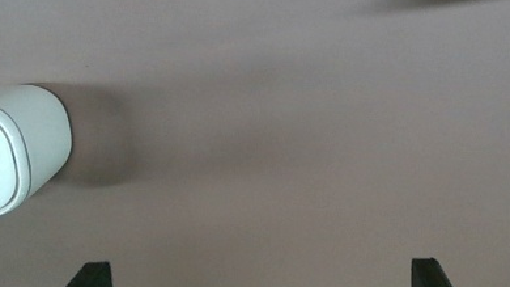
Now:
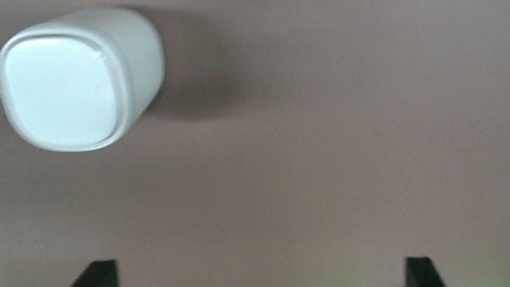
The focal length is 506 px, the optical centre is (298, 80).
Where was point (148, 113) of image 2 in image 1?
[55, 181]
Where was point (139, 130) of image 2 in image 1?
[47, 198]
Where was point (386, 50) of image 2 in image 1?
[274, 108]
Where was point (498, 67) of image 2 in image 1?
[376, 117]
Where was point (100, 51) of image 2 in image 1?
out of view
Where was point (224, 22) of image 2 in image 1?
[125, 93]
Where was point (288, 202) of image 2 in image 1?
[199, 260]
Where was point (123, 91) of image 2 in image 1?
[20, 159]
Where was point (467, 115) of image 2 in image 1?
[355, 164]
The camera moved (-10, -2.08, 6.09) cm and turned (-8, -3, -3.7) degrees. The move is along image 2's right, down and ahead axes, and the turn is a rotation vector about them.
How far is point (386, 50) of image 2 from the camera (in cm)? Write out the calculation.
Same point in image 1: (274, 108)
Lens distortion: small
With the camera's turn undone = (274, 108) rotated by (8, 3, 3.7) degrees = (301, 37)
Parallax in x = 301 - 386 = -85 px
Pixels from centre = 301 - 298 = 3 px
Depth = (focal length * move right - pixels from centre * move ahead) / parallax = (506 * (-10) - 3 * 6.09) / (-85) = (-5060 - 18.27) / (-85) = -5078.27 / (-85) = 59.7 cm
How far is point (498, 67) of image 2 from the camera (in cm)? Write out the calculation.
Same point in image 1: (376, 117)
Lens distortion: small
With the camera's turn undone = (376, 117) rotated by (8, 3, 3.7) degrees = (403, 52)
Parallax in x = 403 - 498 = -95 px
Pixels from centre = 403 - 298 = 105 px
Depth = (focal length * move right - pixels from centre * move ahead) / parallax = (506 * (-10) - 105 * 6.09) / (-95) = (-5060 - 639.45) / (-95) = -5699.45 / (-95) = 60.0 cm
